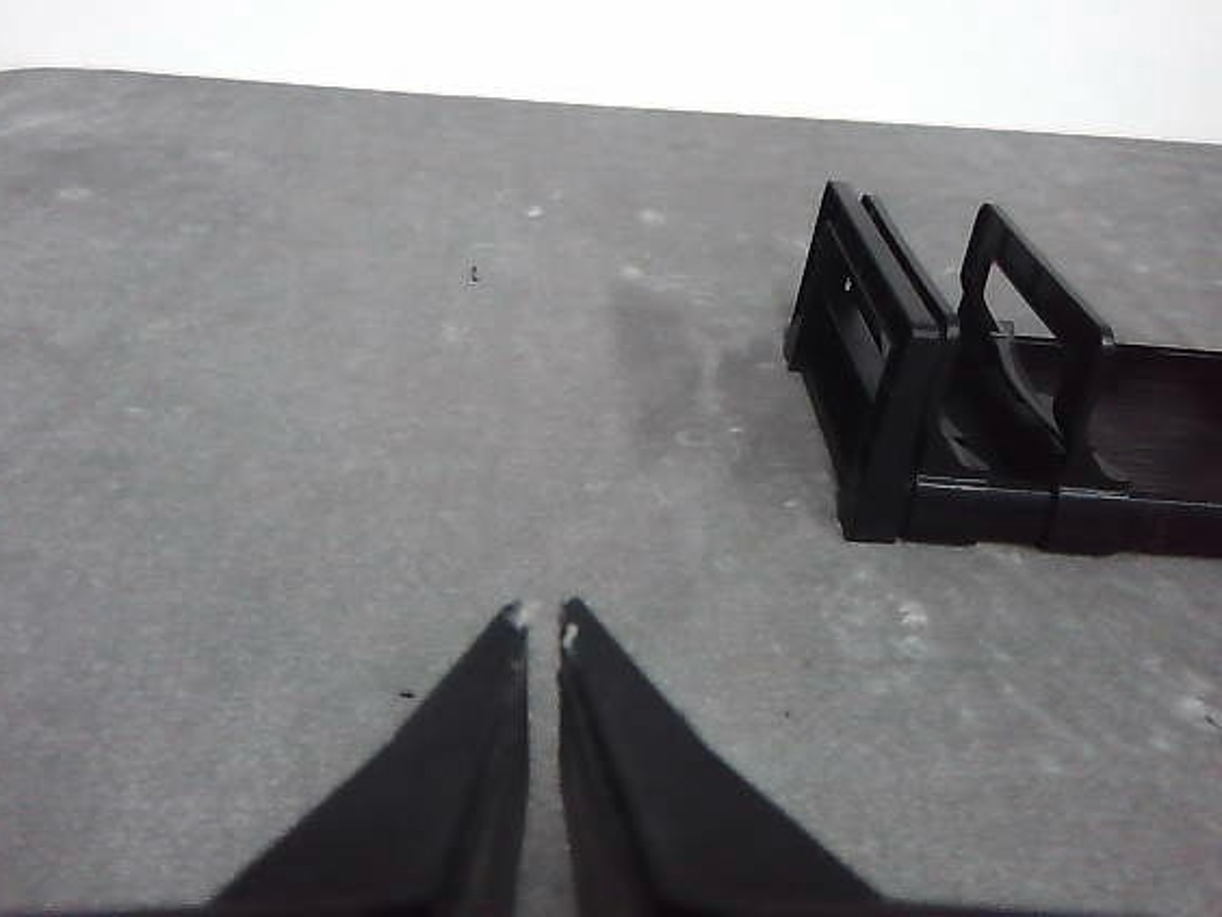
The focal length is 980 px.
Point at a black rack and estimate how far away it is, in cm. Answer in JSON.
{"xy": [1071, 441], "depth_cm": 32.1}
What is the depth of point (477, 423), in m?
0.362
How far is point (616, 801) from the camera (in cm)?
7.8
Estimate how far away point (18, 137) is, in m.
0.578
